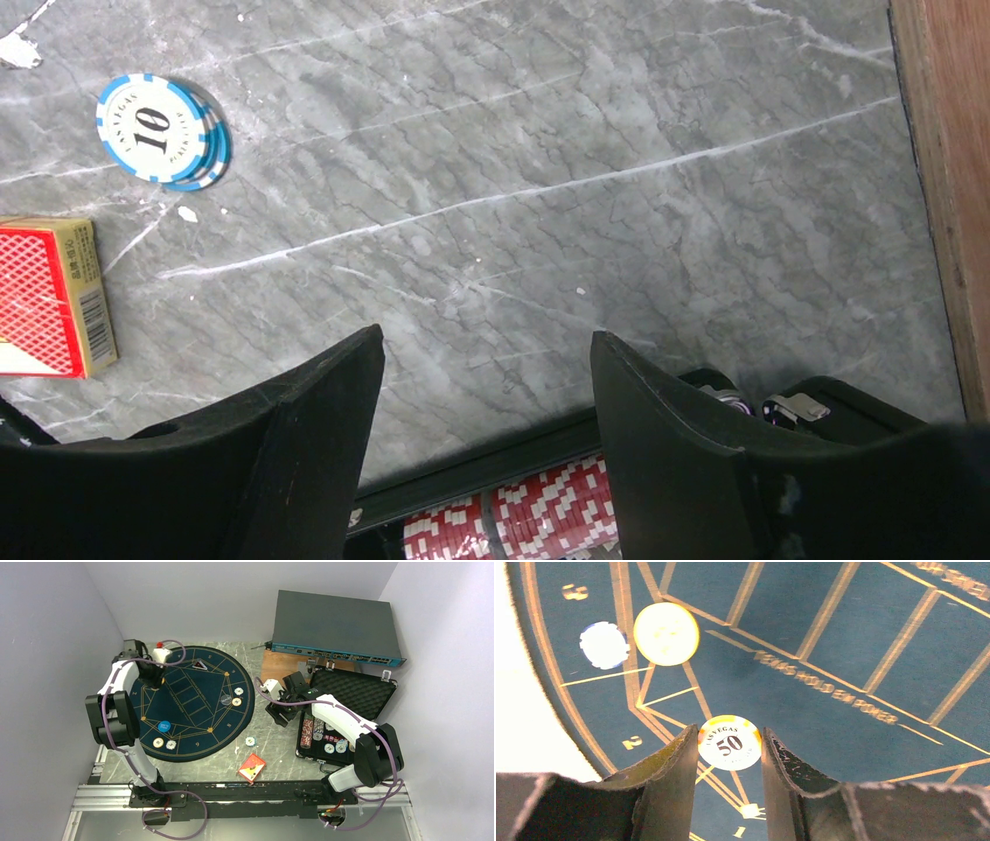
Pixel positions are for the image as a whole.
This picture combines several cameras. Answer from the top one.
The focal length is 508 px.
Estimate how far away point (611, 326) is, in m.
0.236
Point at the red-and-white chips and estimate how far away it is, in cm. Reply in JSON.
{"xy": [513, 520], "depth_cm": 21.9}
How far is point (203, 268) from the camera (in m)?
0.220
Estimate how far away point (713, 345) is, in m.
0.242
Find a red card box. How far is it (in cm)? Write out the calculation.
Pixel: (47, 297)
Edges: (58, 218), (58, 378)
Size in the image = 378 - 218 = 160 px
Real size ≈ 6.7 cm
Distance from the camera = focal length * real size / size in the image = 508 * 6.7 / 160 = 21.3 cm
